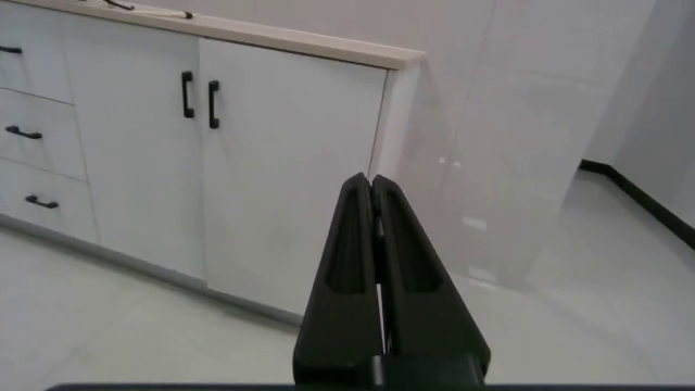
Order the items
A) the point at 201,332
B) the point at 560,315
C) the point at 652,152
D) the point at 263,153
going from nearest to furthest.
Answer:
the point at 263,153, the point at 201,332, the point at 560,315, the point at 652,152

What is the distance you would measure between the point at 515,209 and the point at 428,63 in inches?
24.90

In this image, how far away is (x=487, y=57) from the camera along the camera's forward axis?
3.800 feet

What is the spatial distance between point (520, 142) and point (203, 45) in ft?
3.46

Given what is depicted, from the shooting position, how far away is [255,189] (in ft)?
2.68

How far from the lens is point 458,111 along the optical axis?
4.093 feet

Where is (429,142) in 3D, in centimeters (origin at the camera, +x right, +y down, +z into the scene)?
(30.6, -19.9, 131.5)

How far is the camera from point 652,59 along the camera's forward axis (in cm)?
197.9

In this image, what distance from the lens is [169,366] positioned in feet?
2.80

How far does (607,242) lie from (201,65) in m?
1.75

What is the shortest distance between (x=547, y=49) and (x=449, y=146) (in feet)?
1.40

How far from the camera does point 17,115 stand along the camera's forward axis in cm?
95.3

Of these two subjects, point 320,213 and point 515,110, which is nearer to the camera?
point 320,213

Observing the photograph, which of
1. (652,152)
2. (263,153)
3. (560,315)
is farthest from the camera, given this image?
(652,152)

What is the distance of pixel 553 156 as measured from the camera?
1242mm

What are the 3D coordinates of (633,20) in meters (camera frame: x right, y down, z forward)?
(0.848, -0.523, 1.041)

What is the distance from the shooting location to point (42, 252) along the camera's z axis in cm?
113.7

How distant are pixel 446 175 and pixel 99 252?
4.035 feet

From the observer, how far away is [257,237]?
87.3 centimetres

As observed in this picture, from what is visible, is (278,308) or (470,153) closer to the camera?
(278,308)

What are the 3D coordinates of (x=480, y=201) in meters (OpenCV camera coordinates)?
(0.511, 0.019, 1.354)

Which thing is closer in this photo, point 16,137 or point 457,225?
point 16,137

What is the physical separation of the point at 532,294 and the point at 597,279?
1.077 ft
